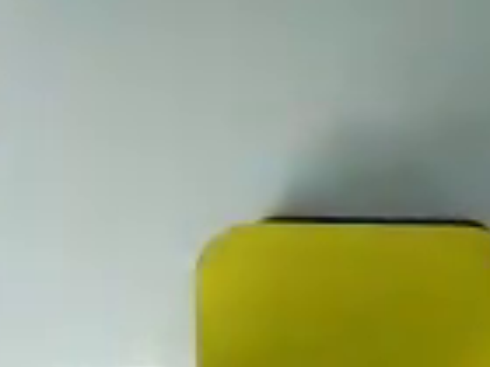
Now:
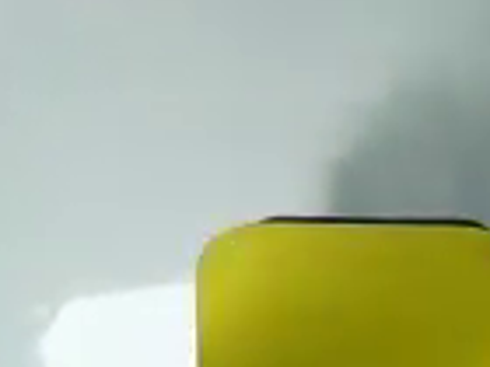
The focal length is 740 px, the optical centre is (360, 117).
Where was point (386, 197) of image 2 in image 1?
hidden
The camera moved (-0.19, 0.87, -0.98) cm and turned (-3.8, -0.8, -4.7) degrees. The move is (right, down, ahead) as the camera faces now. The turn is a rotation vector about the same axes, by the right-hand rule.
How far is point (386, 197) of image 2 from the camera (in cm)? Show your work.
Match in image 1: hidden, so can't triangulate
Depth by eye ≈ 15.6 cm
